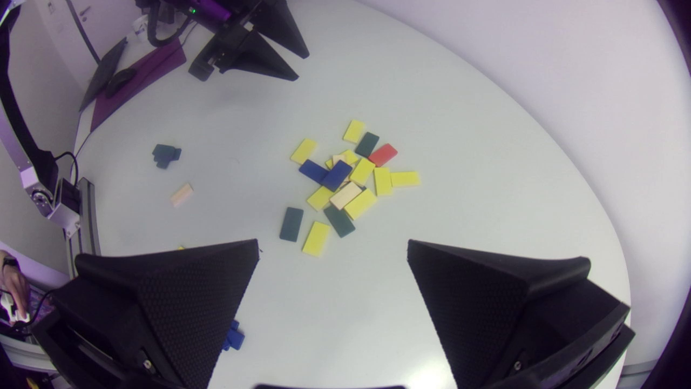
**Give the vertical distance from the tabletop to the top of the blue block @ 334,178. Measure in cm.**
1.6 centimetres.

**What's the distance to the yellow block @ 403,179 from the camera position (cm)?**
33.0 centimetres.

